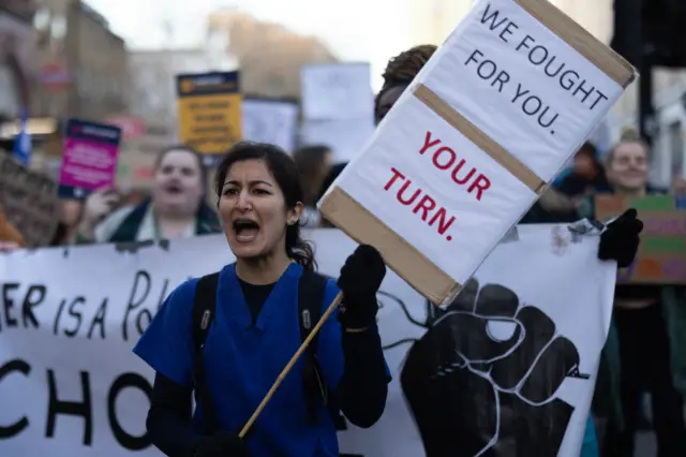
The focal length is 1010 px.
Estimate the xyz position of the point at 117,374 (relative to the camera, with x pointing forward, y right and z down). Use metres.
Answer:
(3.61, -0.81, 0.52)

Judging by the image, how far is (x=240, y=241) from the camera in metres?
2.38

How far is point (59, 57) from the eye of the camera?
38.8 m

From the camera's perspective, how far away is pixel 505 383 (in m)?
3.08

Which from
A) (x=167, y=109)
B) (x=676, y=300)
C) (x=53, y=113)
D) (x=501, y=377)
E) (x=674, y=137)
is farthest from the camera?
(x=167, y=109)

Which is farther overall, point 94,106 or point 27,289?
point 94,106

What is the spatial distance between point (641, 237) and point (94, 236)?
2.75 m

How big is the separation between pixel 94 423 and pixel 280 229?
1.56 m

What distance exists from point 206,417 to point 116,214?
2.86 metres

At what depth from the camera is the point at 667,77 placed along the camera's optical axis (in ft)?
76.7

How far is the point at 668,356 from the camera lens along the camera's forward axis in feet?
13.4

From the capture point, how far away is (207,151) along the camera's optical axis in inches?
336

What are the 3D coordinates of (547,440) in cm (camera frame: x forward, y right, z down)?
(299, 60, 63)

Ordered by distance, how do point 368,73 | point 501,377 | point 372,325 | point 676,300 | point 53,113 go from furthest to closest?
point 53,113 > point 368,73 > point 676,300 > point 501,377 > point 372,325

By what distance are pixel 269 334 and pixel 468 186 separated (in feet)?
1.93

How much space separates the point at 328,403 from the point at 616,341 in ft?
6.82

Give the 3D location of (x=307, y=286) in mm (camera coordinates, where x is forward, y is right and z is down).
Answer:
(2396, -85, 139)

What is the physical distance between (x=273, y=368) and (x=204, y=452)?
25 cm

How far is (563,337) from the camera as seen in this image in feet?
10.1

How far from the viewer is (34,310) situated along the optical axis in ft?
12.7

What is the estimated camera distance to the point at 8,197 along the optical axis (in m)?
5.98

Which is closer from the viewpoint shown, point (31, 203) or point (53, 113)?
point (31, 203)

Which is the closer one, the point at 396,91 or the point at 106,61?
the point at 396,91
